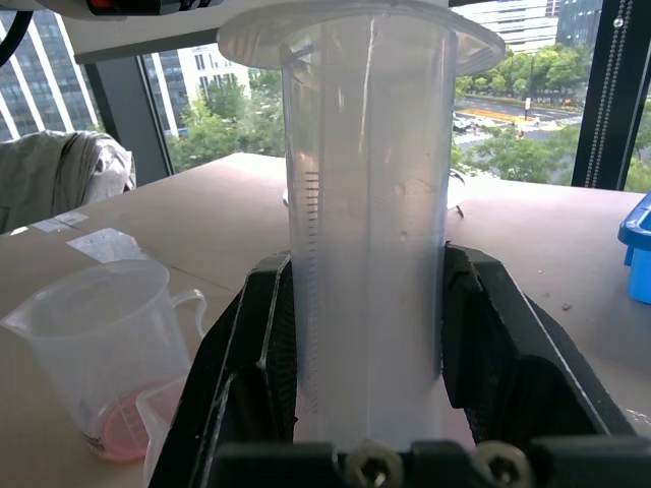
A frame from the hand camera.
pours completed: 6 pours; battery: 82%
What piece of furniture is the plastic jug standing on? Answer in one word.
Table
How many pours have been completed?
6 pours have been completed.
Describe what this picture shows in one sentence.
A black gripper holds an upside-down translucent graduated cylinder above a table by large windows, with a plastic measuring jug holding some pink liquid to the left.
Guess how far the milky barrel at [366, 234] is from the lens.
3.0 inches
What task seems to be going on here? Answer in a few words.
Handling a graduated cylinder
